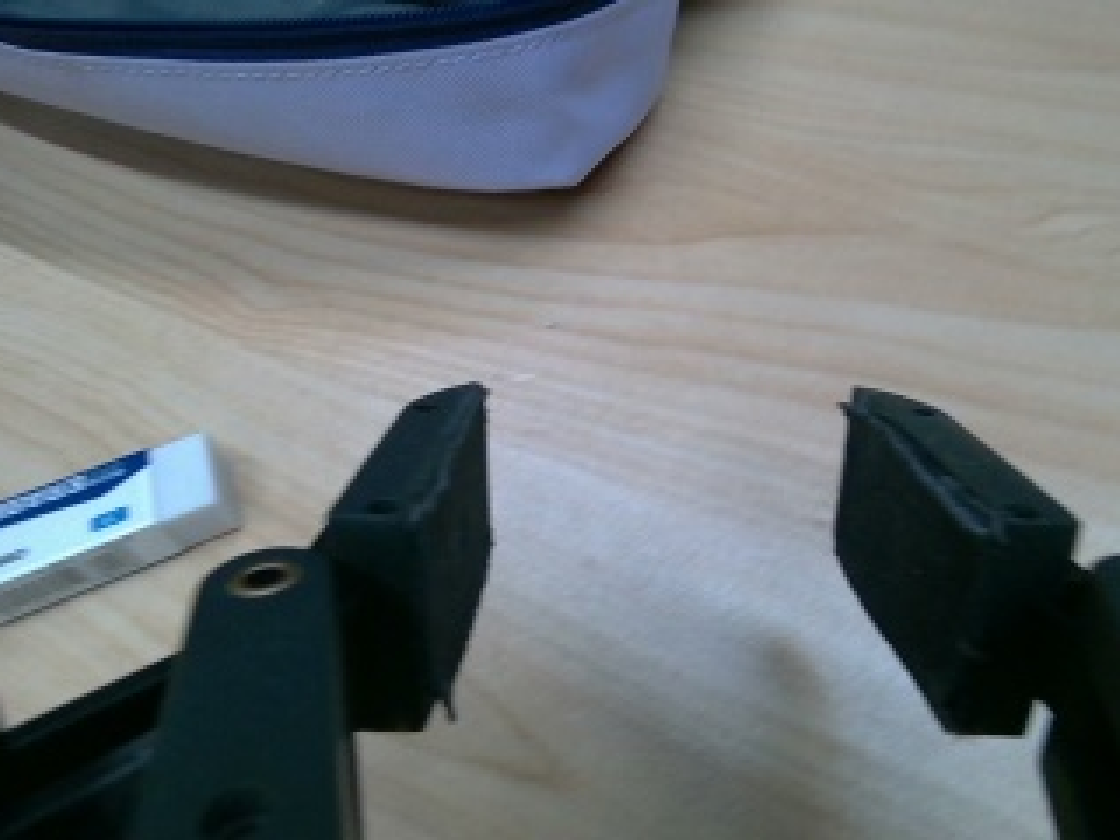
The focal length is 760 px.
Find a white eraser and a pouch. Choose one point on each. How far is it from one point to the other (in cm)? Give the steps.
White eraser: at (124, 516), depth ≈ 12.8 cm
Pouch: at (463, 96), depth ≈ 15.1 cm
Difference across the image ≈ 9.7 cm
Depth difference = 15.1 - 12.8 = 2.3 cm
Total distance = sqrt(difference across the image^2 + depth difference^2) = sqrt(9.7^2 + 2.3^2) = 10.0 cm
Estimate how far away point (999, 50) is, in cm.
22.2
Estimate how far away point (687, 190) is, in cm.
18.9
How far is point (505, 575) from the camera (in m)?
0.13
